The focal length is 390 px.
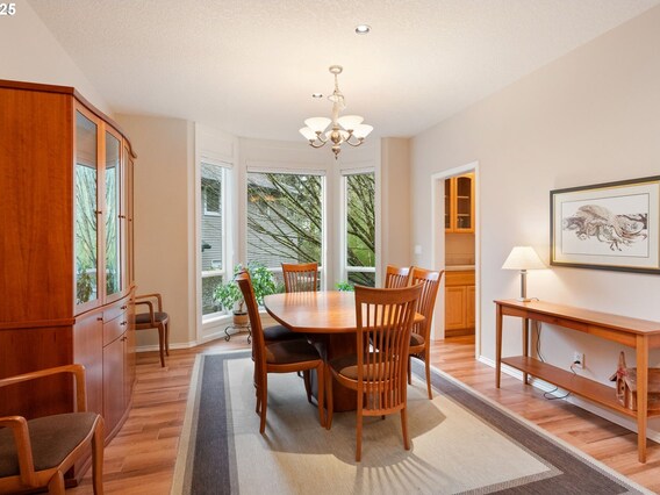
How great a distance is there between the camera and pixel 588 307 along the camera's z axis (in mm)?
2883

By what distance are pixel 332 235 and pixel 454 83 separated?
2.88 metres

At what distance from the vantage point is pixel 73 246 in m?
2.09

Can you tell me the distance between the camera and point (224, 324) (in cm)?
533

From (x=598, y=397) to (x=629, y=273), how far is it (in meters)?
0.85

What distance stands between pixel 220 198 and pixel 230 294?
1336mm

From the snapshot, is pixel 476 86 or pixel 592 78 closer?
pixel 592 78

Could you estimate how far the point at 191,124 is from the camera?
4.71 meters

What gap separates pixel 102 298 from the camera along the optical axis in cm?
246

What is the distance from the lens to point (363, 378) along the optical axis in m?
2.28

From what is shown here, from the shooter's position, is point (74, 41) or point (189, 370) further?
point (189, 370)

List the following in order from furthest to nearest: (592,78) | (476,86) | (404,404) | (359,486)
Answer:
1. (476,86)
2. (592,78)
3. (404,404)
4. (359,486)

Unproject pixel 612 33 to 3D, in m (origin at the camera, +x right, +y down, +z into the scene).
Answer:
(1.97, -1.50, 2.69)

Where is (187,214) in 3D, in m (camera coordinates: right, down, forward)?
(-1.70, -0.40, 4.67)

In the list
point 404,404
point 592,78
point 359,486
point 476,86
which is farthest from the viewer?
point 476,86

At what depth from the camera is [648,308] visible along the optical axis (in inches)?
97.5

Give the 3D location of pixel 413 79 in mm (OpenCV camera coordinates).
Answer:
(752, -1518, 3503)

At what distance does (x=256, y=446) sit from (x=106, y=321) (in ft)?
4.11

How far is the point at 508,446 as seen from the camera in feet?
7.84

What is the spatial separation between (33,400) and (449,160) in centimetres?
431

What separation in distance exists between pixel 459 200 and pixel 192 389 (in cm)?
401

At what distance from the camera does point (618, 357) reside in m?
2.65
